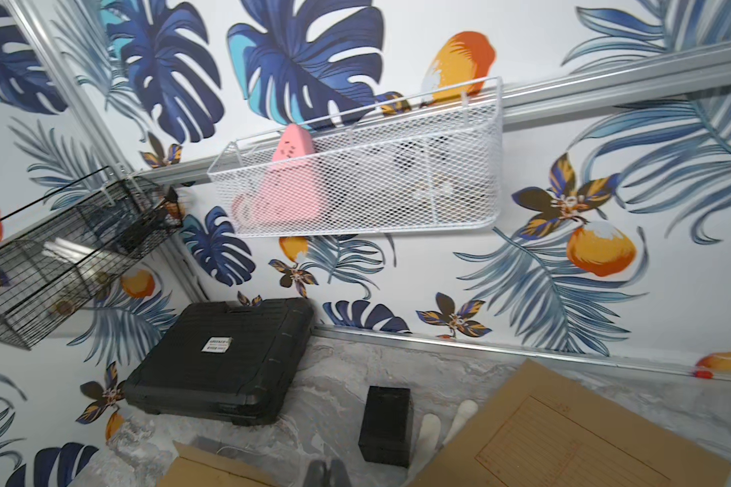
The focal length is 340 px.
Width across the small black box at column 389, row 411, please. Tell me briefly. It's about 7.7 centimeters across.
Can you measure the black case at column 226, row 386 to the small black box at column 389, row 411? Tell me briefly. ~30.6 centimeters
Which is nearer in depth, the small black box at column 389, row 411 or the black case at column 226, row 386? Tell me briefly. Should be the small black box.
